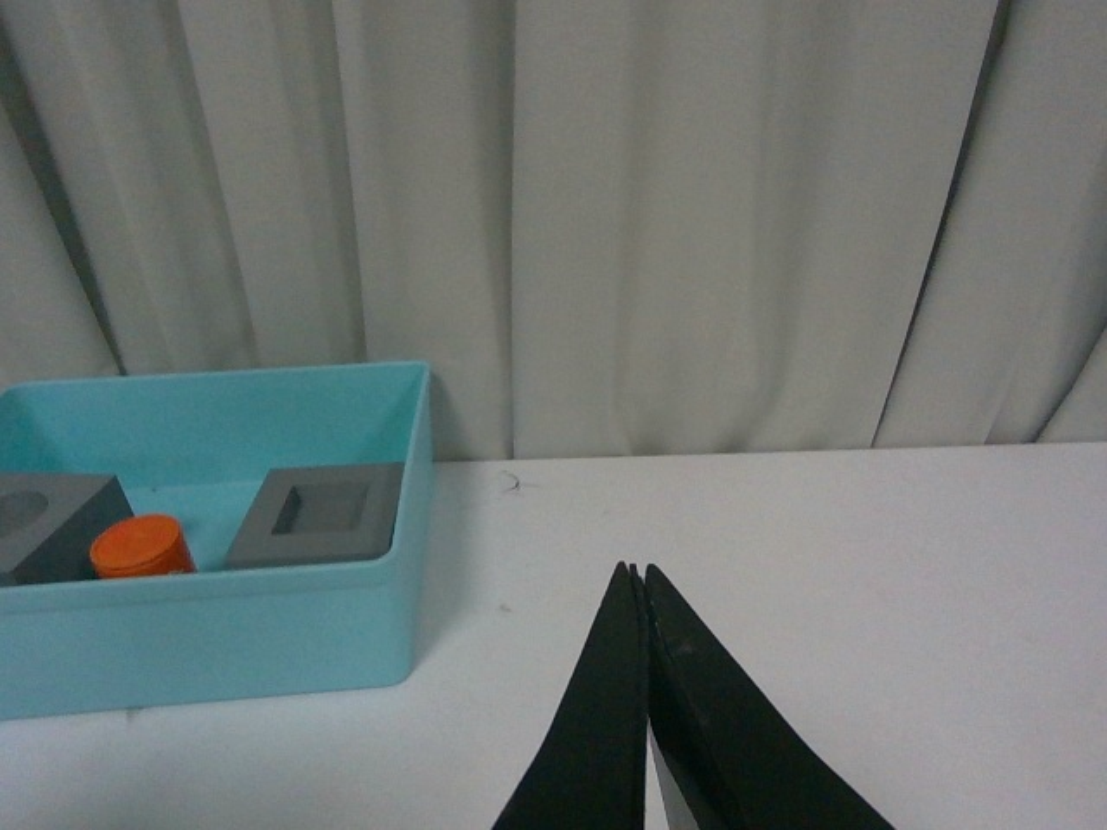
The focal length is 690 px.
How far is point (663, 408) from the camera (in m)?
0.589
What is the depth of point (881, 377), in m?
0.565
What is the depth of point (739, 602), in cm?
46.0
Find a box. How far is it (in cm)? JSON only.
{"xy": [75, 644], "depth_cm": 35.0}
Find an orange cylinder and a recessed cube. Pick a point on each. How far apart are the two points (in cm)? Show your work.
Orange cylinder: pixel (144, 545), depth ~ 39.0 cm
Recessed cube: pixel (313, 514), depth ~ 43.0 cm
Offset across the image ~ 8.5 cm
Depth offset = 43.0 - 39.0 = 4.0 cm
Distance = sqrt(offset across the image**2 + depth offset**2) = sqrt(8.5**2 + 4.0**2) = 9.4 cm
